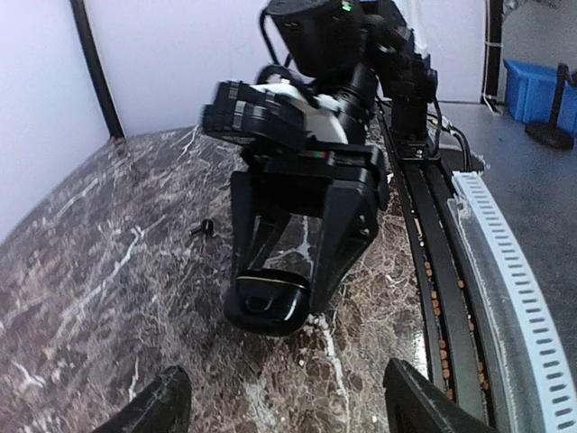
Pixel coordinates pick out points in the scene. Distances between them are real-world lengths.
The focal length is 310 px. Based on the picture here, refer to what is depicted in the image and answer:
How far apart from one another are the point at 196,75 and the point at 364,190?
0.68m

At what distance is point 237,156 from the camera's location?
0.52 m

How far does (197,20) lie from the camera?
0.61 m

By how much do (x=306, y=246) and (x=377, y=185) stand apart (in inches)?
5.98

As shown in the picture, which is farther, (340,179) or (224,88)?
(340,179)

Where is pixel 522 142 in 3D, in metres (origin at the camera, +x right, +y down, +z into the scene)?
(0.444, -0.138, 0.438)

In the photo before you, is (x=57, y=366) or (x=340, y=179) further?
(x=57, y=366)

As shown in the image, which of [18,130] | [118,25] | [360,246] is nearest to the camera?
[360,246]

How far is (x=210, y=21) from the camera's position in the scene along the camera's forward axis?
608mm

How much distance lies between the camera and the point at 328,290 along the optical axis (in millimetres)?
179

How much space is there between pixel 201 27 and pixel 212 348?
0.69m

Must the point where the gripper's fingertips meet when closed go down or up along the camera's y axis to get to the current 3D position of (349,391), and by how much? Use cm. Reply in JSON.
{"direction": "down", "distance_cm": 7.0}

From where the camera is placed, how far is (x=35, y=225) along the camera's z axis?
1.506 ft

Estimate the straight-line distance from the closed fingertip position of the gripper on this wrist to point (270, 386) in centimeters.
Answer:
13.6

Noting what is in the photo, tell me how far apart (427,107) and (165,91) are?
0.64 meters

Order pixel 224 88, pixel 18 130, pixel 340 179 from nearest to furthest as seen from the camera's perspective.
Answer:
1. pixel 224 88
2. pixel 340 179
3. pixel 18 130

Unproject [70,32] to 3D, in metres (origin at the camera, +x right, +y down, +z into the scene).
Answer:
(-0.566, -0.500, 0.592)

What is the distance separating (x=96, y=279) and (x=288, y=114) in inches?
12.54

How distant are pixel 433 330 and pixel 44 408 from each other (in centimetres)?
35.6

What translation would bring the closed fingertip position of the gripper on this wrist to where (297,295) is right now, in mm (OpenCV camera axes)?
(7, -9, 84)

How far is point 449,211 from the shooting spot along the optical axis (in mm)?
329

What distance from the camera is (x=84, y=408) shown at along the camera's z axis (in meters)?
0.20

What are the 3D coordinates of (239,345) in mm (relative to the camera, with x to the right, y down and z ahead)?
(-35, 105, 240)

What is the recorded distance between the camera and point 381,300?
10.01 inches

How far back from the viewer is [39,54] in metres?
0.51

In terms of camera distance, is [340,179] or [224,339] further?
[224,339]

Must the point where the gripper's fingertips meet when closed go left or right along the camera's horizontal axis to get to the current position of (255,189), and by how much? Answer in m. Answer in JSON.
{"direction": "left", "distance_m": 0.020}
